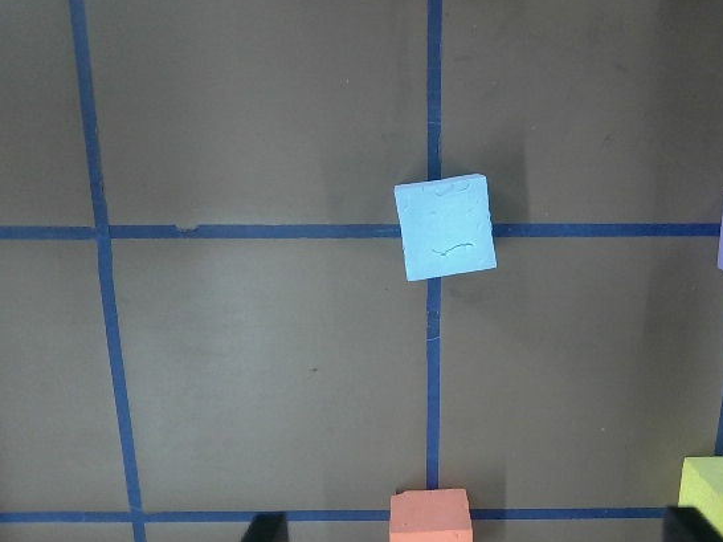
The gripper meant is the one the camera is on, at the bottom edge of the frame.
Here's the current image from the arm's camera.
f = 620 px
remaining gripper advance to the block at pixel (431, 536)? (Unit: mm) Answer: 283 millimetres.
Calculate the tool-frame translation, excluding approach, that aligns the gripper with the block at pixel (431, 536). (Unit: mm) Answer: Left: 9 millimetres, down: 149 millimetres.
